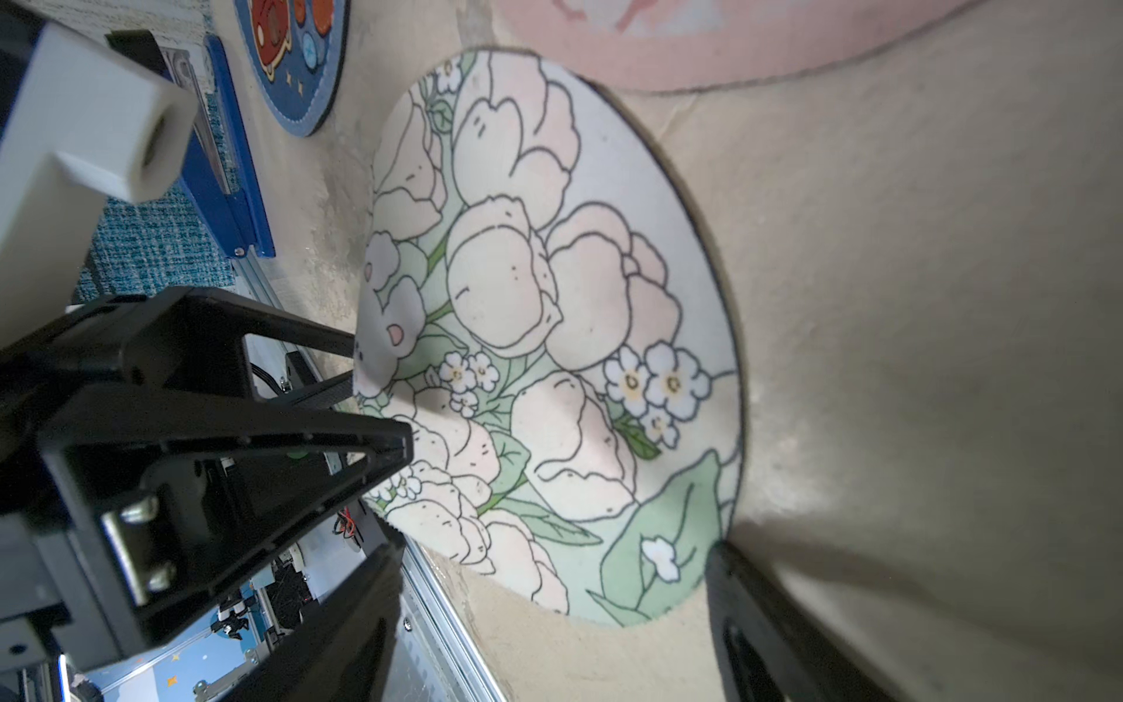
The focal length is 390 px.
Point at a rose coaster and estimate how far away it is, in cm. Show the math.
Position in the image: (544, 337)
Endpoints: (530, 597), (579, 79)
Span in pixels = √((579 - 530)² + (597 - 79)²) = 520 px
Actual span ≈ 16.8 cm
Depth = focal length · actual span / span in pixels = 390 · 16.8 / 520 = 12.6 cm
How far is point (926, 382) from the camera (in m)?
0.06
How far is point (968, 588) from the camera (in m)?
0.07
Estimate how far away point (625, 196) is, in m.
0.09
